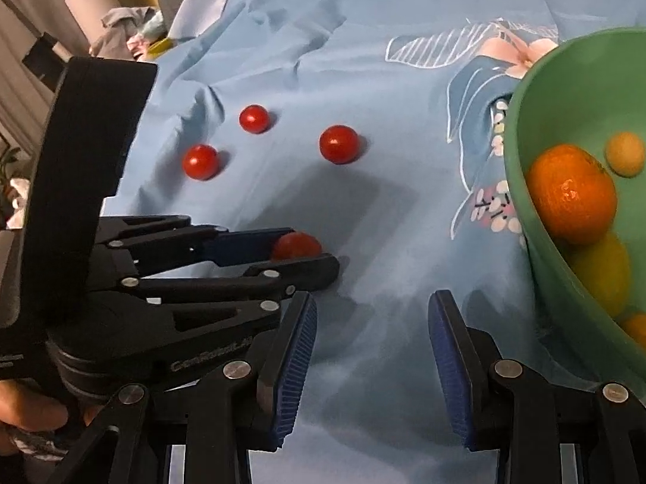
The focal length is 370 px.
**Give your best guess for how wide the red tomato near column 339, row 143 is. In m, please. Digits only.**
0.028

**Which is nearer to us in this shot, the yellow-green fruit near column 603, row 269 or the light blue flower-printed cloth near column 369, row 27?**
yellow-green fruit

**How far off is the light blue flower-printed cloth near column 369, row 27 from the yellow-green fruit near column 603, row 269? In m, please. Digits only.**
0.342

